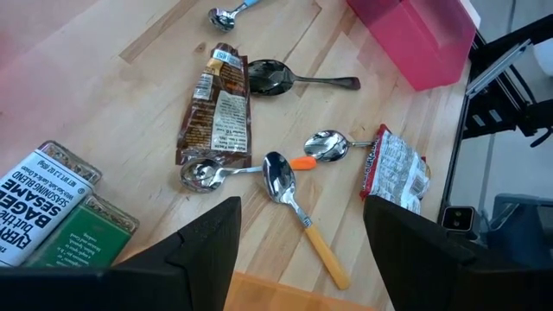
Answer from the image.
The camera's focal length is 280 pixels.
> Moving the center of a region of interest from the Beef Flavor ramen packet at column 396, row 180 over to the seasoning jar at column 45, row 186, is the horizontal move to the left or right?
left
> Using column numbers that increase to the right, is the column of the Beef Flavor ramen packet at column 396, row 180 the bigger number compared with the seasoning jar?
yes
